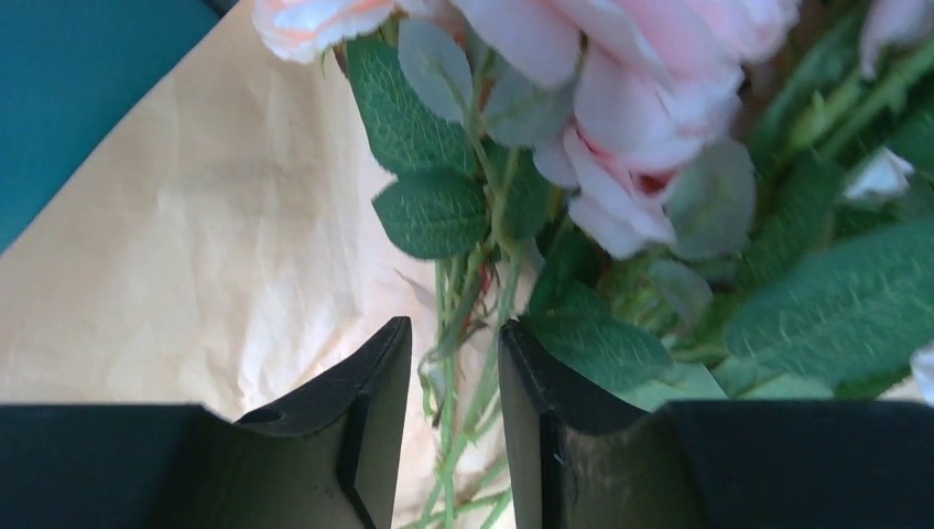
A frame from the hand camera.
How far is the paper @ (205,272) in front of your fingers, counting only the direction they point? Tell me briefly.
About 1.6 inches along the axis.
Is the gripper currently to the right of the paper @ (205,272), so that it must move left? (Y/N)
Y
